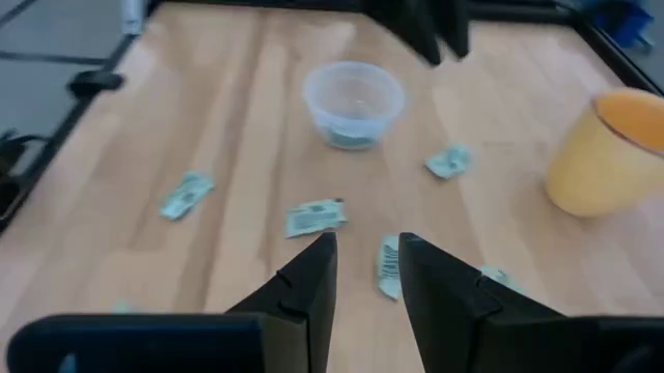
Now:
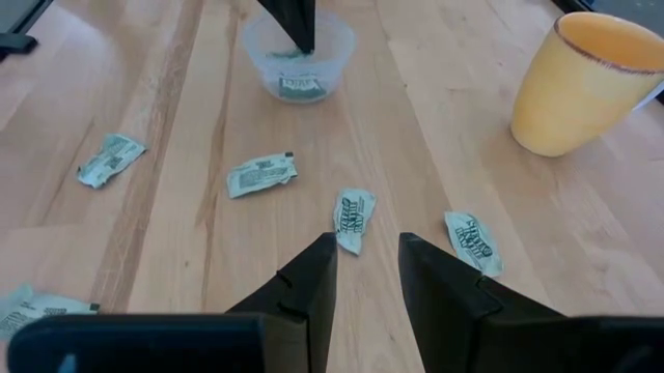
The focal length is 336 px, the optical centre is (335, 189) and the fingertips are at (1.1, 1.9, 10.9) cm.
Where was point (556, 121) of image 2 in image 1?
[589, 189]
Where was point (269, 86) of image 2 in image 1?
[321, 130]
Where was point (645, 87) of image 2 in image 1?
out of view
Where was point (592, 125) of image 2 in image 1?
[623, 197]
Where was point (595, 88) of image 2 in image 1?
[628, 167]
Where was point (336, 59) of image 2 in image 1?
[385, 113]
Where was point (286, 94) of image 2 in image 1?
[337, 140]
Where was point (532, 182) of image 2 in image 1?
[563, 241]
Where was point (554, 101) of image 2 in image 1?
[588, 172]
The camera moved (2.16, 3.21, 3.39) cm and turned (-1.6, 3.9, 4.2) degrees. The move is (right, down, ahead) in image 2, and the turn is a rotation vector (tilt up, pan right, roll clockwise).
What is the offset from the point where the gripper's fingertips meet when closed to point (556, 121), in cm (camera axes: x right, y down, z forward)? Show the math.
Same point in image 1: (589, 189)
Lens distortion: small
Corrected for the turn = (589, 189) rotated by (1.6, -3.9, -4.2) degrees = (554, 163)
Parallax in y = 163 - 121 = 42 px
Pixels from centre = 163 - 189 = -26 px
Depth = (focal length · move down - pixels from centre · move ahead) / parallax = (336 · 3.21 - (-26) · 3.39) / 42 = (1078.56 - (-88.14)) / 42 = 1166.7 / 42 = 27.8 cm
Right of the camera ≈ 18.5 cm
Down from the camera ≈ -5.7 cm
From the fingertips = (right, down, depth) - fingertips = (18.5, -5.7, 27.8) - (1.1, 1.9, 10.9) = (17.4, -7.6, 16.9) cm
Between the fingers? no
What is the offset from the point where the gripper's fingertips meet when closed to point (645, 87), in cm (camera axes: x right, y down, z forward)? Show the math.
Same point in image 1: out of view, so can't triangulate
Depth by eye ≈ 23.9 cm
Right of the camera ≈ 22.4 cm
Down from the camera ≈ -7.3 cm
From the fingertips = (right, down, depth) - fingertips = (22.4, -7.3, 23.9) - (1.1, 1.9, 10.9) = (21.3, -9.2, 13.0) cm
Between the fingers? no
